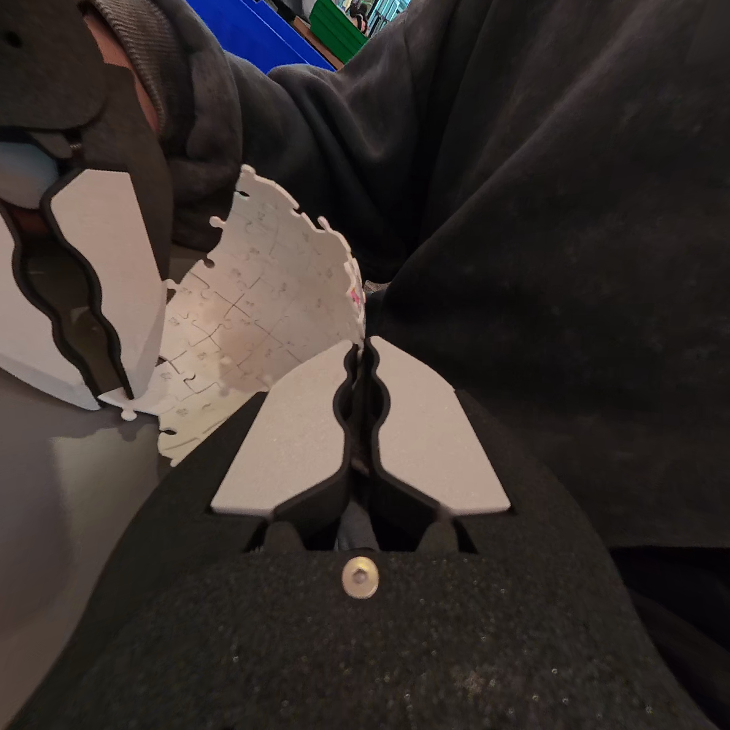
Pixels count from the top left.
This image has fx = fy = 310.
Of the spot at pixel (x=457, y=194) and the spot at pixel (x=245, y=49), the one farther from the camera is the spot at pixel (x=245, y=49).
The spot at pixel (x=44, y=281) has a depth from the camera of 16.0 centimeters.
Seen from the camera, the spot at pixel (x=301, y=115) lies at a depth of 27.2 centimeters.
